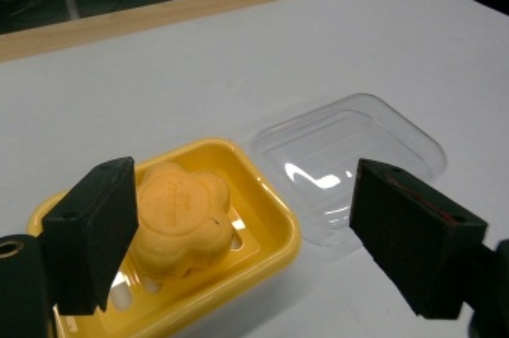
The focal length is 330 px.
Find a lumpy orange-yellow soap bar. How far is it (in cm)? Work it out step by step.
Position in the image: (182, 241)
Opposite edges: (177, 276), (189, 173)
Size in pixels = √((189 - 177)² + (276 - 173)²) = 104 px
Physical size ≈ 5.4 cm
Distance from the camera = focal length × physical size / size in pixels = 330 × 5.4 / 104 = 17.1 cm
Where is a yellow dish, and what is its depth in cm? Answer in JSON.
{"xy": [188, 299], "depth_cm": 14.8}
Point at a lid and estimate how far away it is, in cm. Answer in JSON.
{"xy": [306, 150], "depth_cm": 25.8}
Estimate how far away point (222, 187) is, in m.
0.180
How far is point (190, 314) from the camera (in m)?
0.145
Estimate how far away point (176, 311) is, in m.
0.144
